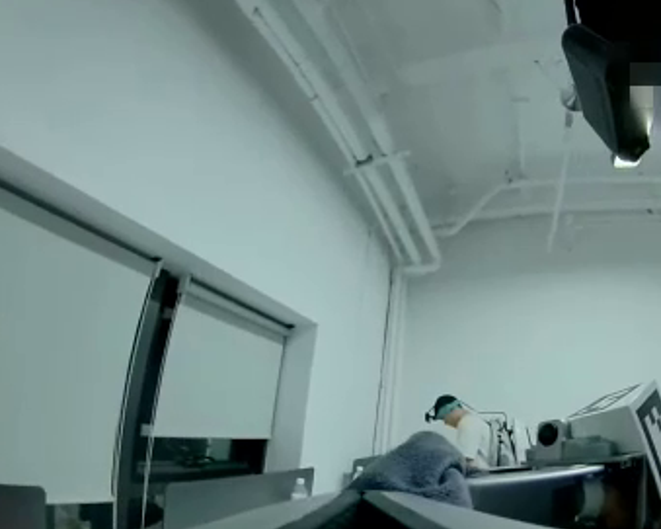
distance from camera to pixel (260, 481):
65.7 centimeters
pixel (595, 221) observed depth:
192.4 centimeters
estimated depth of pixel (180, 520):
44.7 centimeters
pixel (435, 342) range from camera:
199.5 centimeters
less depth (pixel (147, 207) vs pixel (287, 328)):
Pixel (147, 207)
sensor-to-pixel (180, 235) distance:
85.6 centimeters
